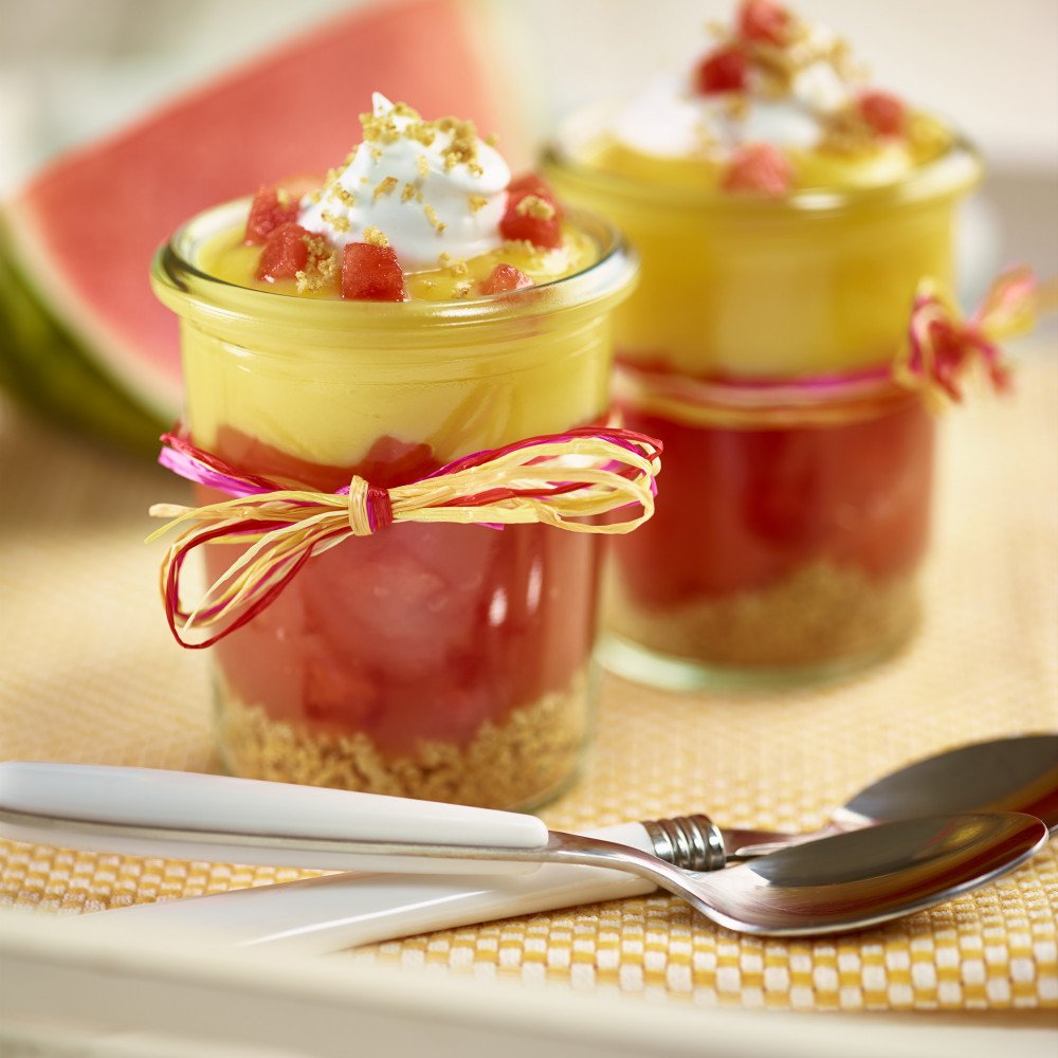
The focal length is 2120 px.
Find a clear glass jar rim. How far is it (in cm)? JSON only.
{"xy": [393, 312], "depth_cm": 32.8}
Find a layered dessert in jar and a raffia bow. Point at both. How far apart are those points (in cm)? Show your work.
Layered dessert in jar: at (390, 402), depth ~ 33.6 cm
Raffia bow: at (367, 507), depth ~ 33.1 cm
Difference in the image plane ~ 1.7 cm
Depth difference = 33.6 - 33.1 = 0.5 cm
Distance = sqrt(difference in the image plane**2 + depth difference**2) = sqrt(1.7**2 + 0.5**2) = 1.8 cm
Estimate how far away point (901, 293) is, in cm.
41.0
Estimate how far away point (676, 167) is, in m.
0.407
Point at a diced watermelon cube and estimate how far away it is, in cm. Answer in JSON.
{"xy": [759, 170], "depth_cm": 39.4}
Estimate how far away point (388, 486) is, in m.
0.341
